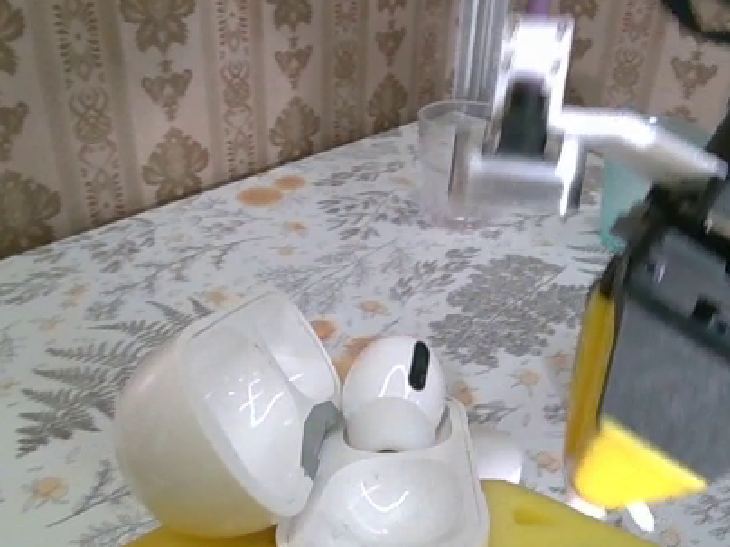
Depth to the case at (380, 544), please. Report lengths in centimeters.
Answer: 6.4
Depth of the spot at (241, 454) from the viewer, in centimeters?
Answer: 6.3
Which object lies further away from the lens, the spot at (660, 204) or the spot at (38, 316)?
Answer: spot at (38, 316)
